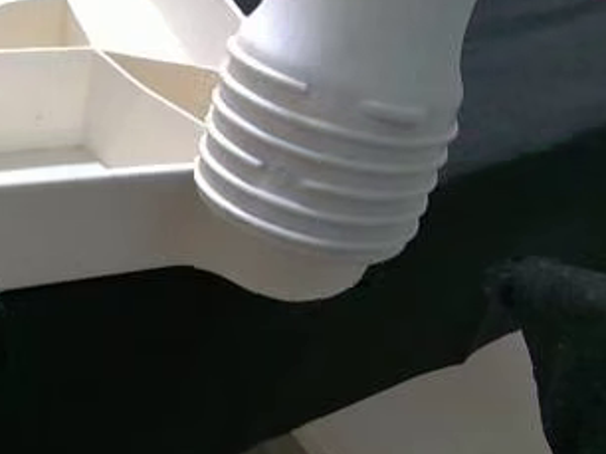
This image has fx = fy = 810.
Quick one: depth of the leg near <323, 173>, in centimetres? about 17.5 centimetres
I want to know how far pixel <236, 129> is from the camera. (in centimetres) about 17.7 centimetres
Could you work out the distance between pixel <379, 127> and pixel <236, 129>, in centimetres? about 3.1 centimetres
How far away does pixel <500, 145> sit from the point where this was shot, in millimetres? about 314 millimetres
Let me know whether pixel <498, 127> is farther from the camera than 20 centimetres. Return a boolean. true
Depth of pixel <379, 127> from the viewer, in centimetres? about 17.3 centimetres
